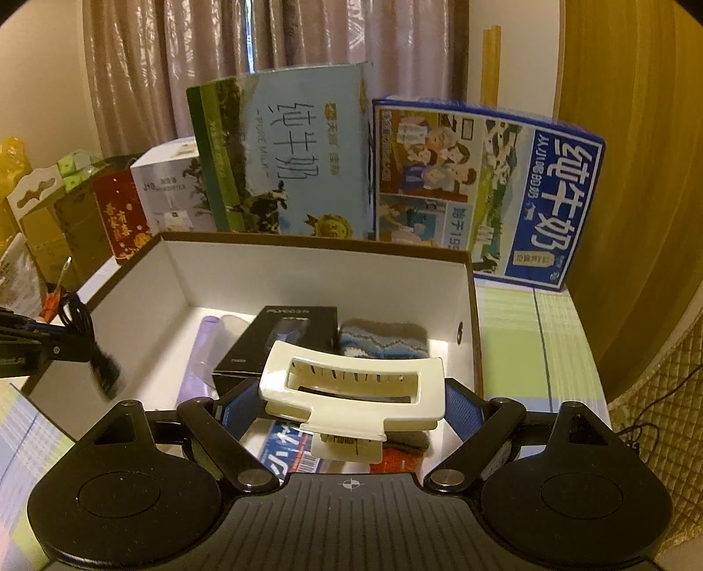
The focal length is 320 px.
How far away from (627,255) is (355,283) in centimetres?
52.3

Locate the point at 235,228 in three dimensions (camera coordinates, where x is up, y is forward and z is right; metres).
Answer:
(0.101, 0.416, -0.156)

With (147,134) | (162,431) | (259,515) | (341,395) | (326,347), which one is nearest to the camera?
(259,515)

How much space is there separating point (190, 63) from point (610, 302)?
1647 mm

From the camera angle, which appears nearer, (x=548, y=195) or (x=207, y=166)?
(x=548, y=195)

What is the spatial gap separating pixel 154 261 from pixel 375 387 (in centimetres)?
32.2

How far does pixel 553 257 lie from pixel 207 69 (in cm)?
143.0

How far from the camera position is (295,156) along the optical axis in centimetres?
33.7

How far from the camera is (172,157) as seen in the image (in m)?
0.360

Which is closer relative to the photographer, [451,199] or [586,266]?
[451,199]

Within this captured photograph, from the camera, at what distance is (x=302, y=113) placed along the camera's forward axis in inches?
11.83

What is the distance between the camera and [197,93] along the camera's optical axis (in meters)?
0.289

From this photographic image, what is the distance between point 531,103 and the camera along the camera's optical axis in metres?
0.416

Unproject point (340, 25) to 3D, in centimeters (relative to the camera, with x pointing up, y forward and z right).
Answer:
(99.7, 86.4, -3.8)

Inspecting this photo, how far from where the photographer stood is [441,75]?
95.1cm

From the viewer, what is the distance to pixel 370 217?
1.313 feet

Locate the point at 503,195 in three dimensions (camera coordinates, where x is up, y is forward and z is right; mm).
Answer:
(130, 348, 182)

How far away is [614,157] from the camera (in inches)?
13.50

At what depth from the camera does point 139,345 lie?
1.048 ft

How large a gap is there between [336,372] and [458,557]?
0.105 meters

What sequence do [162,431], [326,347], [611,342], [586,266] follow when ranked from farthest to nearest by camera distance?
1. [611,342]
2. [586,266]
3. [326,347]
4. [162,431]

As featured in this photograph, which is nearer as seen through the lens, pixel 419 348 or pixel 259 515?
pixel 259 515

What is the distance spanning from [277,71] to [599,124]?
440 millimetres
